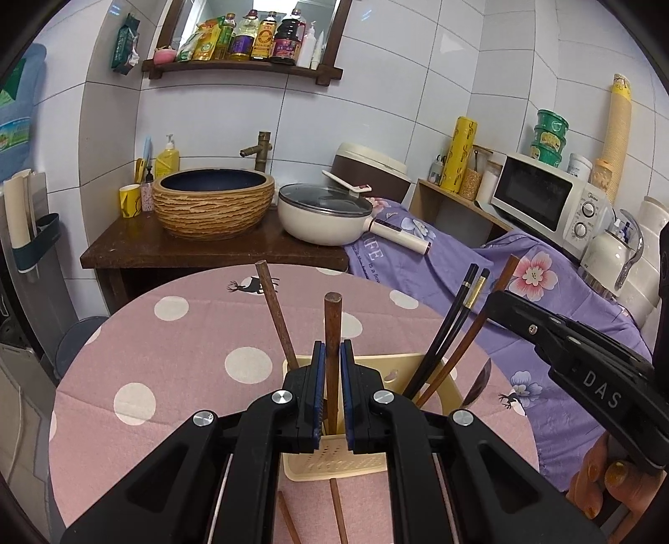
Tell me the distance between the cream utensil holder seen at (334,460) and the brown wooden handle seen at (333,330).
roughly 14.3cm

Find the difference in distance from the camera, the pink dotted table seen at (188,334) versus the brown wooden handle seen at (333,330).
About 23.3cm.

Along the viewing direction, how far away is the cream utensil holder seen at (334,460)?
Close to 18.5cm.

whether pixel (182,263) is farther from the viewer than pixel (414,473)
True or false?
True.

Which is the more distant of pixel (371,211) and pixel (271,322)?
Pixel (371,211) is farther.

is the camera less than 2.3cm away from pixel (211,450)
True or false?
False.

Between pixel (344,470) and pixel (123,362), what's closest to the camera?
Pretty sure it's pixel (344,470).

